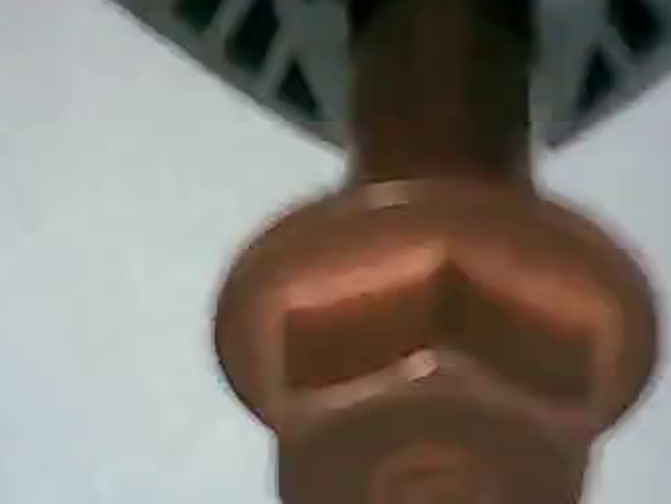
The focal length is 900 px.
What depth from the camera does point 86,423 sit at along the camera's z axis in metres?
0.262

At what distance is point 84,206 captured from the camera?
0.871 ft

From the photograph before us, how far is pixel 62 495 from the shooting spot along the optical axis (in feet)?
0.855

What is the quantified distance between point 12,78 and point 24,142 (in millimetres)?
19

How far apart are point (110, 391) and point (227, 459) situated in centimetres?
4.1

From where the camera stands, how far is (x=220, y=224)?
0.268 metres

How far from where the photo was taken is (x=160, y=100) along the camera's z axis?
0.882ft

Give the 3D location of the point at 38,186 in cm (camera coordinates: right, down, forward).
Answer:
(-8.9, -2.0, 26.5)

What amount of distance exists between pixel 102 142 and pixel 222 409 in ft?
0.287

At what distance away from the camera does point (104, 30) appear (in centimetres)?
26.8

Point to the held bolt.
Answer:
[433, 365]

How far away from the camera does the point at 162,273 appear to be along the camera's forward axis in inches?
10.46

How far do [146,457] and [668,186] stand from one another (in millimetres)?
171

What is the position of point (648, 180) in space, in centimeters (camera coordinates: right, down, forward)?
(8.9, -2.0, 27.8)

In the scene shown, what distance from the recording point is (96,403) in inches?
10.33
